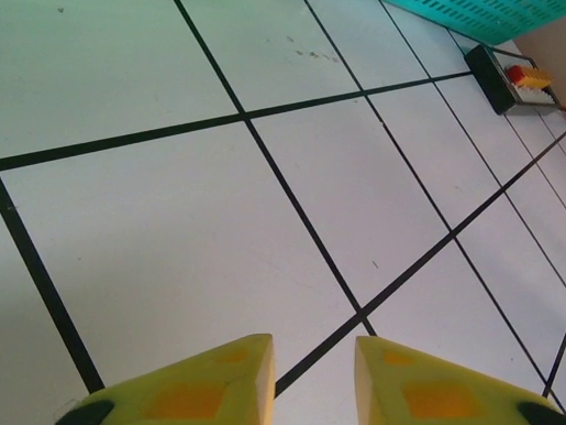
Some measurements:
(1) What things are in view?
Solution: A white surface with black grid lines, a teal slotted basket or bin, a dark box with red, orange and white items in it, a tan surface in the corner, and two yellow and orange gripper fingers.
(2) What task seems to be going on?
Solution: The task isn't clear, but the open gripper may be about to pick up or sort small items on the gridded surface.
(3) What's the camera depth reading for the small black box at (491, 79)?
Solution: ~38.2 centimeters
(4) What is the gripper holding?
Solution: Nothing
